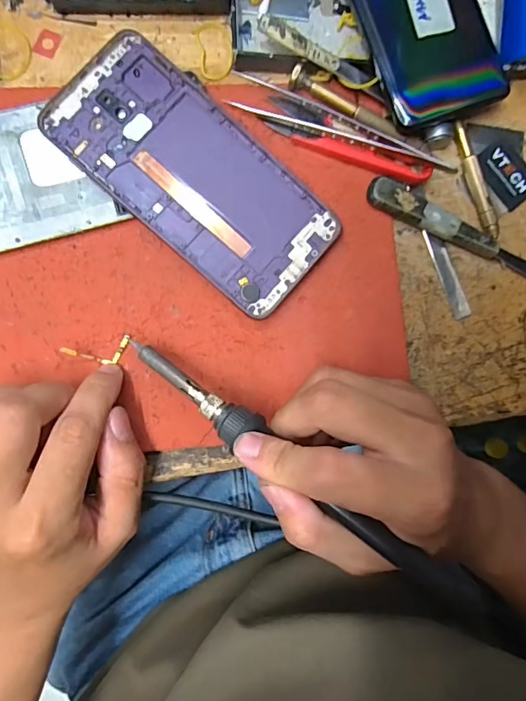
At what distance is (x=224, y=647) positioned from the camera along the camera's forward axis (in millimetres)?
286

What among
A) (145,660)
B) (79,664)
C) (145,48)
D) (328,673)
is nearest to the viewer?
(145,48)

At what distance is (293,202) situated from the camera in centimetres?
25.7

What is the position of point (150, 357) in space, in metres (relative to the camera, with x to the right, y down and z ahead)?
(-0.057, 0.003, 0.234)

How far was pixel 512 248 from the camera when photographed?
11.18 inches

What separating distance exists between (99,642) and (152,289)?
0.33 meters

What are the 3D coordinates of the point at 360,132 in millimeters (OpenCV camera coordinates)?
(55, -122, 258)

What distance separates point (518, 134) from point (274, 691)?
1.201 feet

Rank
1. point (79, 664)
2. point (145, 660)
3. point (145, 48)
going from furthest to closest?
point (79, 664)
point (145, 660)
point (145, 48)

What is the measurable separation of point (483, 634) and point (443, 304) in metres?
0.23

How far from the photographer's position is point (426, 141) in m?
0.27

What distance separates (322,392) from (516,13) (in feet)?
0.80

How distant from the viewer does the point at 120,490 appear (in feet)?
0.74

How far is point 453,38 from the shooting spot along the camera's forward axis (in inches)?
10.02

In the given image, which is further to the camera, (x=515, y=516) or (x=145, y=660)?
(x=145, y=660)

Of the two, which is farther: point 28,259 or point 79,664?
point 79,664

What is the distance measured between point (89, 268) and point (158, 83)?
106 mm

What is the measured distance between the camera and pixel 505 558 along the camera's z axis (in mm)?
240

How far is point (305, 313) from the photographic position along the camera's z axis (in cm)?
26.2

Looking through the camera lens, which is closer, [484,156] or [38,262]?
[38,262]

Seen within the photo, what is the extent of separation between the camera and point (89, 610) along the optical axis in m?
0.40

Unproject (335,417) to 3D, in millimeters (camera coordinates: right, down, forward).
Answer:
(32, 29, 200)

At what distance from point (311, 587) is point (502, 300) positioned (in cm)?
23.9
